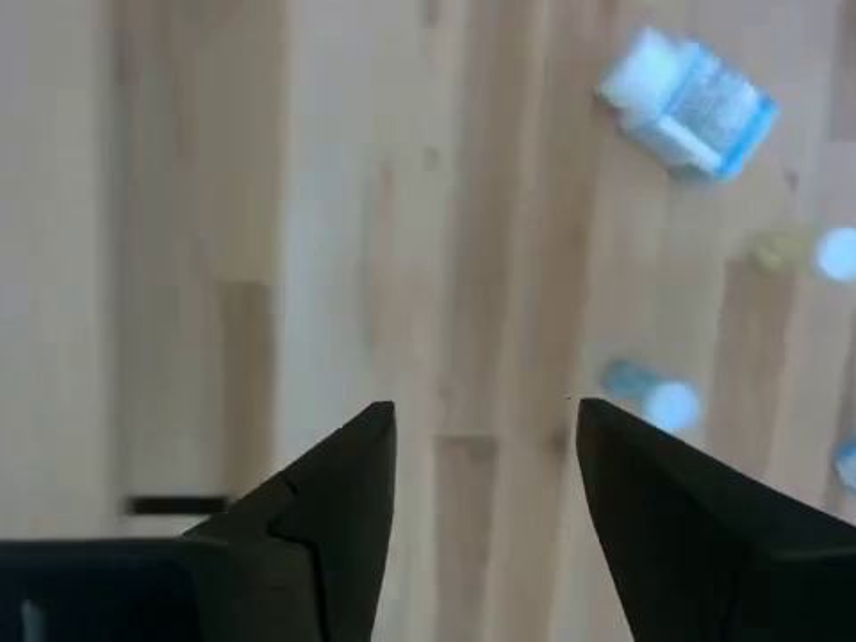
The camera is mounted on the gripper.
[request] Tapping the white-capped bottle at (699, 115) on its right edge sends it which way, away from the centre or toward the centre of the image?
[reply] toward the centre
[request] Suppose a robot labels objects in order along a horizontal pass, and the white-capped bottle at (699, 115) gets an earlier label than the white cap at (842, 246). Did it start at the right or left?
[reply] left
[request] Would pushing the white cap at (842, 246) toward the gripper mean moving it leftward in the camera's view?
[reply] yes
